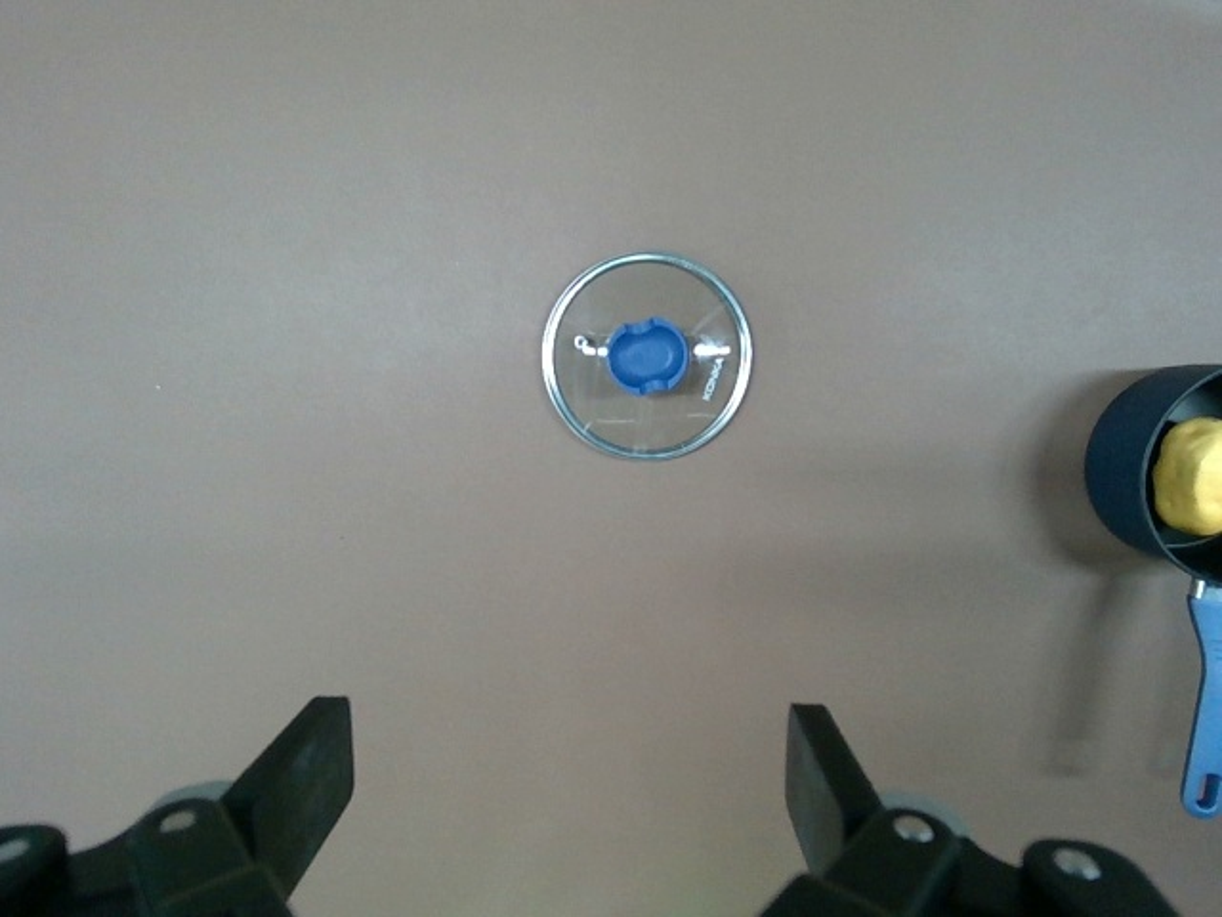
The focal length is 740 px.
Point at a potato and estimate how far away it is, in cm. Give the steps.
Location: (1192, 478)
Endpoints: (1186, 421), (1186, 533)
Span in the image = 533 - 421 = 112 px
Real span ≈ 8.6 cm
Distance from the camera = focal length × real span / span in the image = 740 × 8.6 / 112 = 56.8 cm
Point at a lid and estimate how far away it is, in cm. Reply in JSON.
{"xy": [646, 360], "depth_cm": 56.8}
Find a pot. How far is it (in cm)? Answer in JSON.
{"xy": [1125, 459], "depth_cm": 55.3}
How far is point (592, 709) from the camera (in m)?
0.66
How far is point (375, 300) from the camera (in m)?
0.62
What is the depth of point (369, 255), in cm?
61.8
